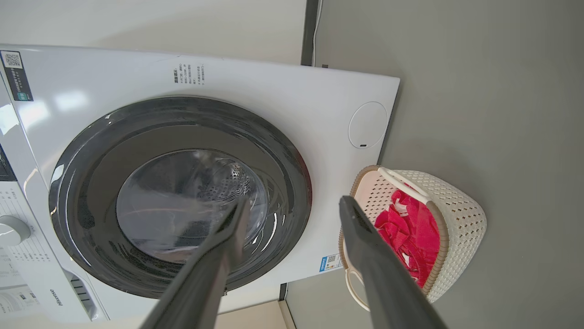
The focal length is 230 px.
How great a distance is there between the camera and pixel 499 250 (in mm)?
356

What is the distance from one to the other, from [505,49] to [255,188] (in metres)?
0.474

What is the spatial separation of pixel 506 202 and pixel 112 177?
62.2cm

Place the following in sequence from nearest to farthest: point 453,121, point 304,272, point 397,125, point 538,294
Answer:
point 538,294 → point 453,121 → point 397,125 → point 304,272

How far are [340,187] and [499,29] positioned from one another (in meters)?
0.393

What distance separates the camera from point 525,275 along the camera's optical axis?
325 millimetres

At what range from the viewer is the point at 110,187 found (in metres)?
0.371

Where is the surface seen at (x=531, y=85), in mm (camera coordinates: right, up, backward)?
(322, 134, -289)

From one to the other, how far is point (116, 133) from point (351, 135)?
1.423 feet

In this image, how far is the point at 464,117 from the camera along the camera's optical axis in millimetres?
385

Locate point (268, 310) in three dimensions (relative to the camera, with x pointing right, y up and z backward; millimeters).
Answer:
(-155, -853, -1528)

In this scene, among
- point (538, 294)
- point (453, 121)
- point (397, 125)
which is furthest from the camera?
point (397, 125)

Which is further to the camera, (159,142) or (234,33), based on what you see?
(234,33)

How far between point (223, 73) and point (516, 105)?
44.1cm

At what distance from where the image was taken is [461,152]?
1.301ft

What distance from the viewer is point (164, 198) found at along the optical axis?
444 mm

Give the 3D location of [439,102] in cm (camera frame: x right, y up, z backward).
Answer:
(28.0, 15.7, -42.7)

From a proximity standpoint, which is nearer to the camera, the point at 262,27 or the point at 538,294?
the point at 538,294

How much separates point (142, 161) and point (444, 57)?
0.557m

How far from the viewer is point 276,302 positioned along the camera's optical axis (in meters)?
1.582

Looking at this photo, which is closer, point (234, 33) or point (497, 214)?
point (497, 214)

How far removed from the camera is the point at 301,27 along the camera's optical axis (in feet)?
2.558

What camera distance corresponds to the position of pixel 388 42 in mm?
532
